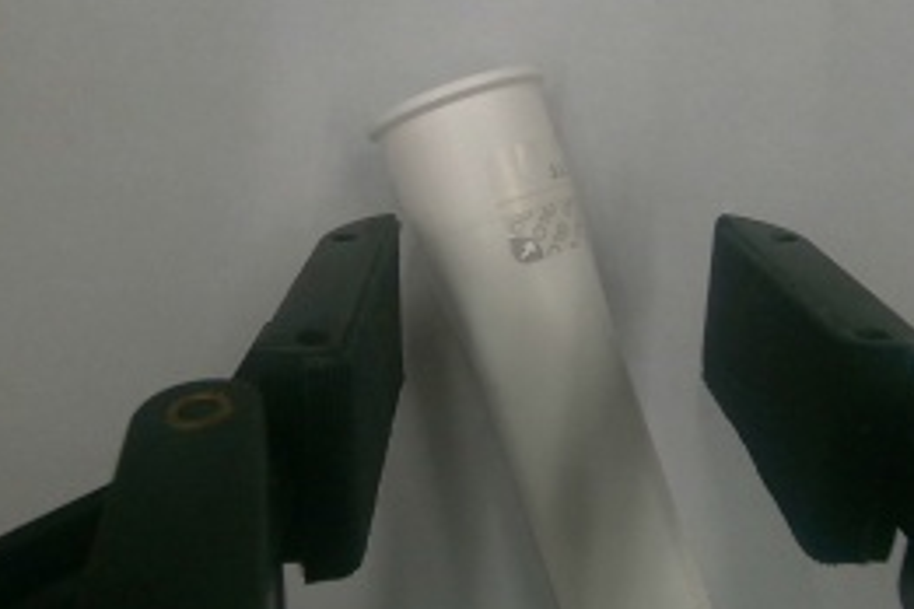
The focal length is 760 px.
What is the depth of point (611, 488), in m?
0.099
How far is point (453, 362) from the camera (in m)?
0.123
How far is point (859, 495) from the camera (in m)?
0.068
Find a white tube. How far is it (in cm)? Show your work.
Location: (492, 211)
Edges: (487, 396), (617, 354)
Size in pixels = √((617 - 487)² + (396 - 354)²) = 137 px
Real size ≈ 1.8 cm
Distance = focal length × real size / size in pixels = 760 × 1.8 / 137 = 10.0 cm
